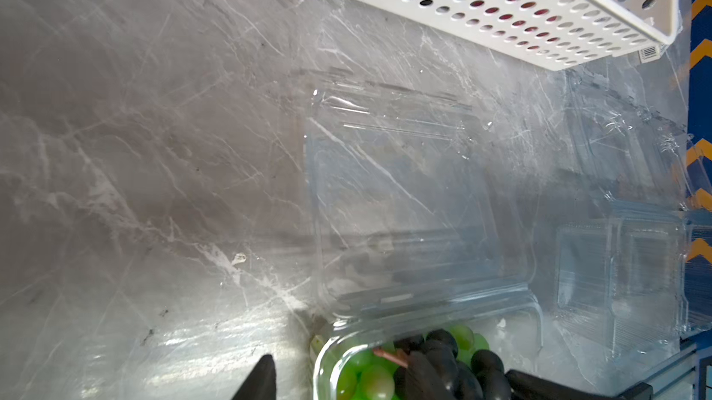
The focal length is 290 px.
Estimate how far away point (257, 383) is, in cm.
7.8
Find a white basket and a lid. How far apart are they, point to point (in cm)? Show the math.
White basket: at (517, 2), depth ≈ 18.8 cm
Lid: at (408, 245), depth ≈ 21.8 cm
Difference in the image plane ≈ 16.6 cm
Depth difference = 21.8 - 18.8 = 3.0 cm
Distance = sqrt(difference in the image plane^2 + depth difference^2) = sqrt(16.6^2 + 3.0^2) = 16.9 cm
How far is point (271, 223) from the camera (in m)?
0.172
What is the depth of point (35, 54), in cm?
12.5
